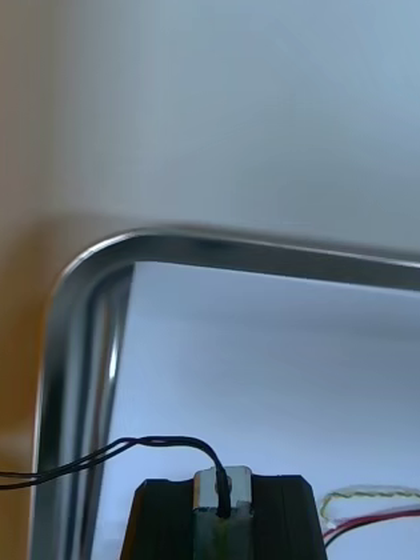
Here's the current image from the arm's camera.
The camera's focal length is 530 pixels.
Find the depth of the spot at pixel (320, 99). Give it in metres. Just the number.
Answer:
0.201
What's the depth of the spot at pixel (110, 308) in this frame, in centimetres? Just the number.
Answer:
21.5
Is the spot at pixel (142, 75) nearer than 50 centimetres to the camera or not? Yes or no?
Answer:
yes
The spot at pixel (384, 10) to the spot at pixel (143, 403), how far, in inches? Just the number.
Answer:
7.6
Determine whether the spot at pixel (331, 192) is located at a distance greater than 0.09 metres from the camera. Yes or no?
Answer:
yes
